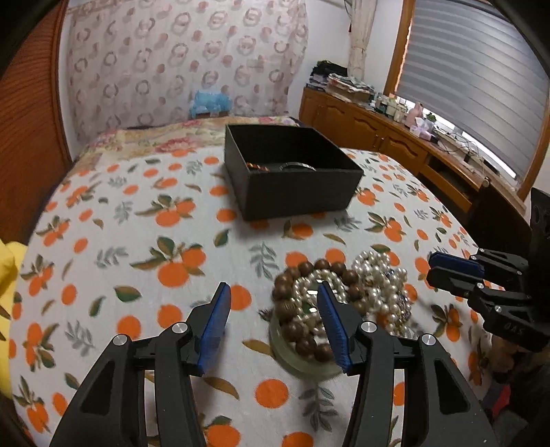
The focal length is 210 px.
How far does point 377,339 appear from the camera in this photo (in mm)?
68

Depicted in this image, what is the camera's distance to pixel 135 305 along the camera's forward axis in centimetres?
12.8

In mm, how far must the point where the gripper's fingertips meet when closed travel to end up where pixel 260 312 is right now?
29

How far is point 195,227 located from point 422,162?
1394 mm

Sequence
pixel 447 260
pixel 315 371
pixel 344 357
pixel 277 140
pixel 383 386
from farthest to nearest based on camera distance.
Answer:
1. pixel 277 140
2. pixel 447 260
3. pixel 315 371
4. pixel 344 357
5. pixel 383 386

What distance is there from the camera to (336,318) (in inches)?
3.54

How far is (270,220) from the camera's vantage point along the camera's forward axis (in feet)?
0.701

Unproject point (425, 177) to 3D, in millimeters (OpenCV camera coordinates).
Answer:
(1021, -380, 1131)

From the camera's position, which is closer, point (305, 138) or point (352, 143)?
point (305, 138)

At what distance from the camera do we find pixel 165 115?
1.561 m

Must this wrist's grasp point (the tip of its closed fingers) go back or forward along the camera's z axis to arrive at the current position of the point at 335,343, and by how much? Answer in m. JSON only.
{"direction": "back", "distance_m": 0.050}

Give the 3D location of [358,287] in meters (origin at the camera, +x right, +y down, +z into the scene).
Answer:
(0.063, 0.040, 0.146)

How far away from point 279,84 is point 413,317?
2237 mm

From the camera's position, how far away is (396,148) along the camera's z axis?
1.195 meters

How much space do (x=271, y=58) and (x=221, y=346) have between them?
7.351ft

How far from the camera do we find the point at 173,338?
0.220 feet

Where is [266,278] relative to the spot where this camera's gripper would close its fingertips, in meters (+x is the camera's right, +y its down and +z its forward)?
(-0.006, 0.001, 0.036)

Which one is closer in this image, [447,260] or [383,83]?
[447,260]

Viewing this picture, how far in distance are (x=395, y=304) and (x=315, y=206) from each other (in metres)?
0.129

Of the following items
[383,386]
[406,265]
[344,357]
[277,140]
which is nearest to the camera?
[383,386]

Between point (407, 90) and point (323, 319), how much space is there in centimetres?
214.5

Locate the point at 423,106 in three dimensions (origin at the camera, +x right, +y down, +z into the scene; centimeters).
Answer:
(115.0, -98.9, 111.0)

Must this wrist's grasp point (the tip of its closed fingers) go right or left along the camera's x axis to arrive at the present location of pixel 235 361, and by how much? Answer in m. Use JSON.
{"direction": "left", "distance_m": 0.025}

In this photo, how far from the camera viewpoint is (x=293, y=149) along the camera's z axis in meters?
0.294

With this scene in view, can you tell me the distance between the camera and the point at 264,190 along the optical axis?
0.598ft

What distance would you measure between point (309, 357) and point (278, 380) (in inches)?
1.02
